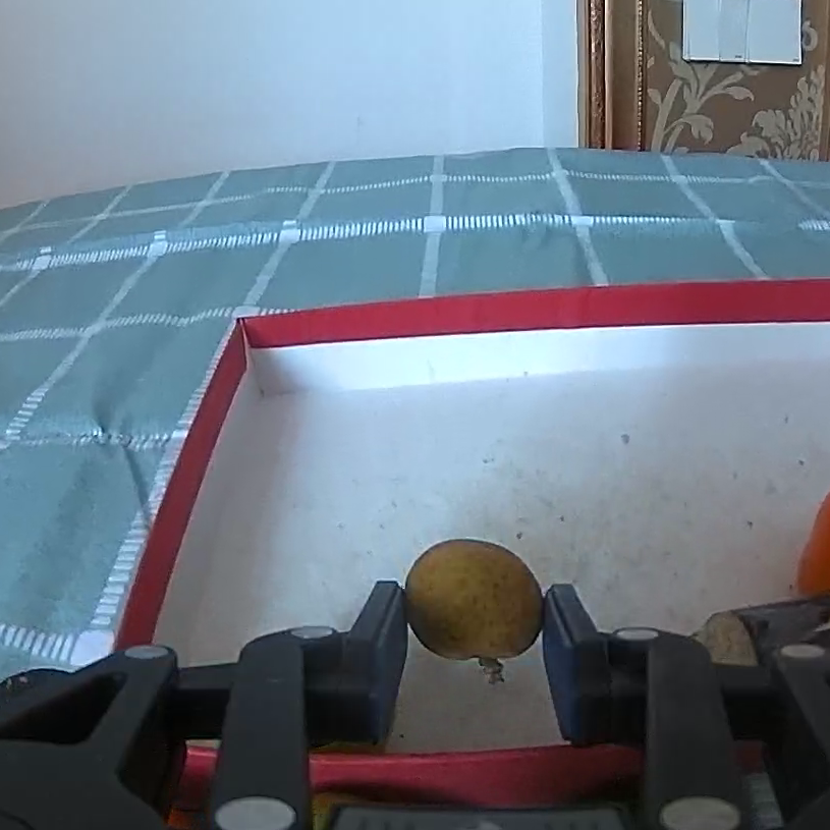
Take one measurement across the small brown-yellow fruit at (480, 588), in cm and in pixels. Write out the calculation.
Actual size: about 2.5 cm
Opposite edges: (445, 658), (502, 547)
Apparent size = sqrt((502 - 445)^2 + (658 - 547)^2) = 125 px
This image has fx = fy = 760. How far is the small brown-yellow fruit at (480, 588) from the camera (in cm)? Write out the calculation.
Distance = focal length * actual size / apparent size = 760 * 2.5 / 125 = 15.2 cm
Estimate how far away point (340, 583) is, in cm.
20.4
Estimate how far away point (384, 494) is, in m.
0.234
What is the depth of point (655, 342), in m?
0.287
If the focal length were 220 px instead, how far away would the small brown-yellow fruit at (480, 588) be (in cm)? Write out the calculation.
Distance = focal length * actual size / apparent size = 220 * 2.5 / 125 = 4.4 cm
